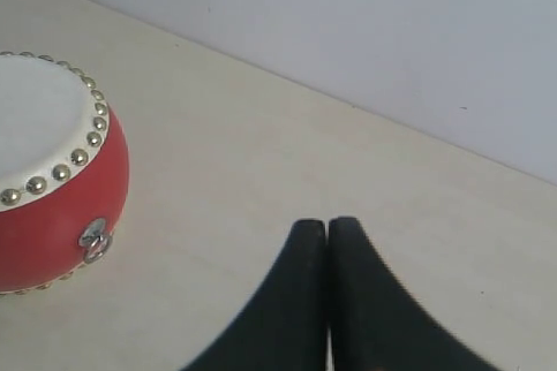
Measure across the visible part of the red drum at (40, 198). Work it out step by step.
Actual span ≈ 14.5 cm
Endpoints: (40, 55), (40, 288)
Span in pixels = 288 − 55 = 233 px
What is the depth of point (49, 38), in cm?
54.4
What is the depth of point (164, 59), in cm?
54.8
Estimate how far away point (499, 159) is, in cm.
51.8
